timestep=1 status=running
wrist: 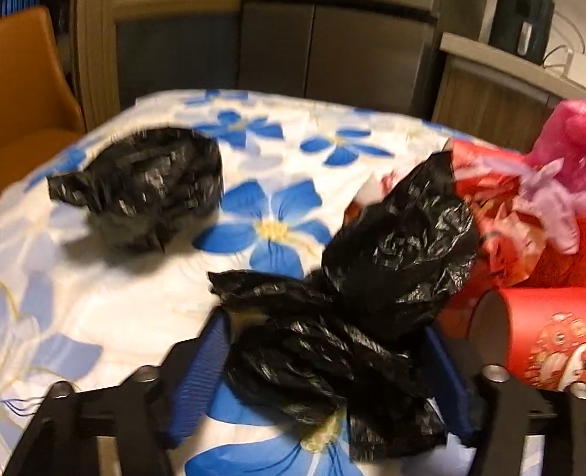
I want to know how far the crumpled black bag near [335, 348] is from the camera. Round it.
10 cm
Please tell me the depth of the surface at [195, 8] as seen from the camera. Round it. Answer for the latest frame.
88 cm
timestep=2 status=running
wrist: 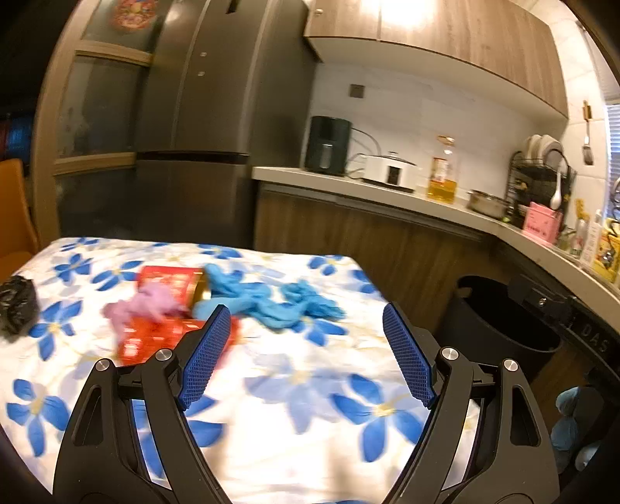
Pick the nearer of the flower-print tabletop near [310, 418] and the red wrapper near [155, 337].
the red wrapper
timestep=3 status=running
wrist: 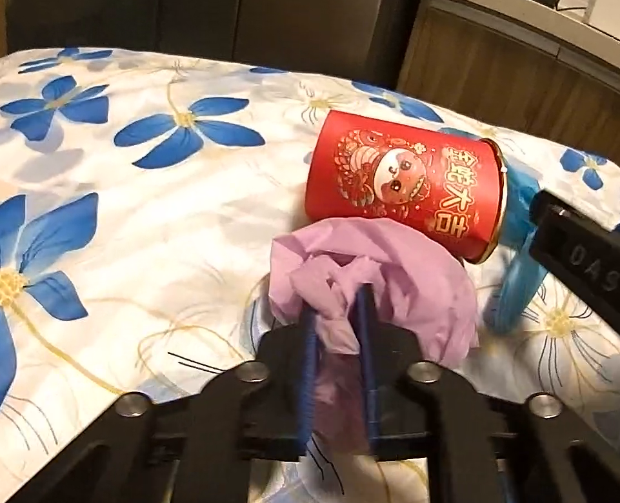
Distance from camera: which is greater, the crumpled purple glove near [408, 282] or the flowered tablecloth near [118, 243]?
the flowered tablecloth
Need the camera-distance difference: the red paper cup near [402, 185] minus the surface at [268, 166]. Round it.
-7 cm
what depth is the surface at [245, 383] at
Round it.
8 cm
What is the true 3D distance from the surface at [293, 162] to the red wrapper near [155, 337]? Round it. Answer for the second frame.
123 cm
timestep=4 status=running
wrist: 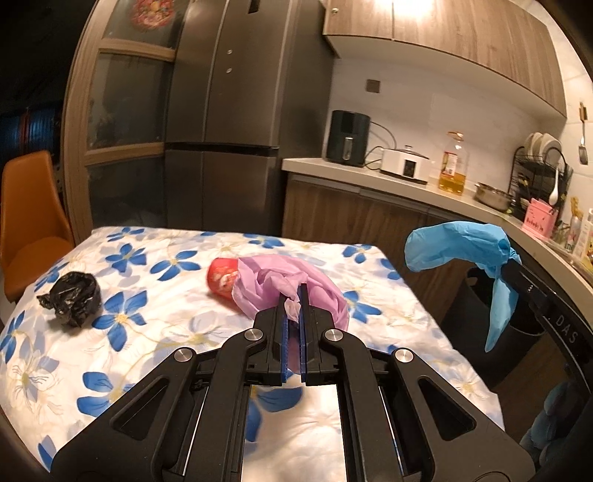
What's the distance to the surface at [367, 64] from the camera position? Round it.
108 cm
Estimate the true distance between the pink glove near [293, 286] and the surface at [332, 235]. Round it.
87 cm
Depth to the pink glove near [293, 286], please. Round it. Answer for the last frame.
11 cm
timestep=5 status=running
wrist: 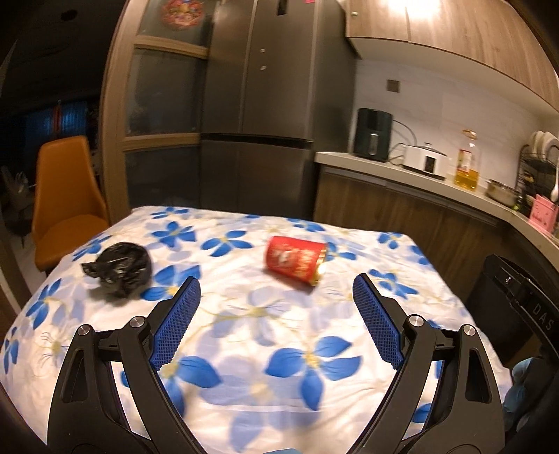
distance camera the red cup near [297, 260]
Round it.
29 cm
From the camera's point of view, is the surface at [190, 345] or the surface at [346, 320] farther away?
the surface at [346, 320]
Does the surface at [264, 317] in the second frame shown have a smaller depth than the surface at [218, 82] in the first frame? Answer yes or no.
yes
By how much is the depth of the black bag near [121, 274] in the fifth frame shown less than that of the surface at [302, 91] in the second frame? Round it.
89 cm
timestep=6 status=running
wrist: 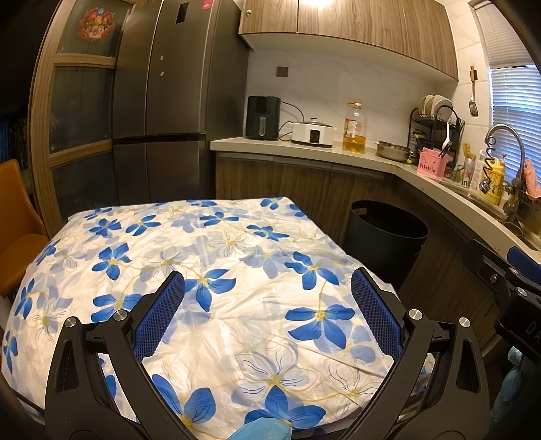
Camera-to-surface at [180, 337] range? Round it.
21 cm
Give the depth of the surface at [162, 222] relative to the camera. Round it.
47 cm
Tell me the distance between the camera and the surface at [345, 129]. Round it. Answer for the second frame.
108 cm
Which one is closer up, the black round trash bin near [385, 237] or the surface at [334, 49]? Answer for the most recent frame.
the black round trash bin near [385, 237]
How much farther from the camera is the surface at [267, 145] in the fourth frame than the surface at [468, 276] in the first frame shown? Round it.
73 cm
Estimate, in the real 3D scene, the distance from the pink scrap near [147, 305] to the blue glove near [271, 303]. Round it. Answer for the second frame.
16 cm
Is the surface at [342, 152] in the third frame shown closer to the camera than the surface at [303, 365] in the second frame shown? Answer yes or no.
yes
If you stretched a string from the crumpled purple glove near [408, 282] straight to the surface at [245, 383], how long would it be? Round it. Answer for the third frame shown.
7 cm
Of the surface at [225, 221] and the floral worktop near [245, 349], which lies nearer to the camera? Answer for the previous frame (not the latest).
the floral worktop near [245, 349]
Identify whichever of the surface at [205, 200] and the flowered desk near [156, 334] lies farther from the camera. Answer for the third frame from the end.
the surface at [205, 200]
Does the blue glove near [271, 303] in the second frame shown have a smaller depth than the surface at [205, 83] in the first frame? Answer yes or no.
yes
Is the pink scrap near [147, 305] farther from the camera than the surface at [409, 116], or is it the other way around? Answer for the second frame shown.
the surface at [409, 116]
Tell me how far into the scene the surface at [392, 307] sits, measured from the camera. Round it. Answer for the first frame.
9 cm
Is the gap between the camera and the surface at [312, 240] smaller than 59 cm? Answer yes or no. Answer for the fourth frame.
no
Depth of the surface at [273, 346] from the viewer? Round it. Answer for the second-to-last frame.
20 cm
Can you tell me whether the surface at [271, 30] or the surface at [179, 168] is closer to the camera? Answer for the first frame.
the surface at [179, 168]
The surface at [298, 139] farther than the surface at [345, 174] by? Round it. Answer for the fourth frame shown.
16 cm
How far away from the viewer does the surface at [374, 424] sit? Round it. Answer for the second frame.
16 cm
